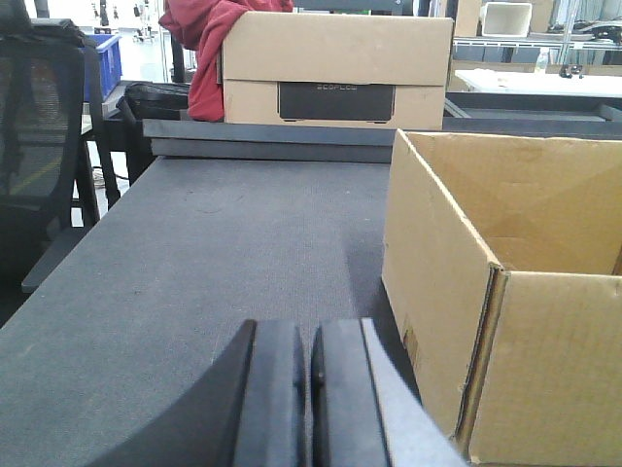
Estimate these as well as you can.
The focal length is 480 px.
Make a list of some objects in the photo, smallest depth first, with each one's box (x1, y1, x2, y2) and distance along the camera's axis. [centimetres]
1. closed cardboard box: [383, 131, 622, 466]; 27.6 cm
2. red cloth: [159, 0, 293, 122]; 95.6 cm
3. closed cardboard box: [223, 12, 453, 129]; 96.0 cm
4. black mesh office chair: [0, 0, 85, 287]; 102.2 cm

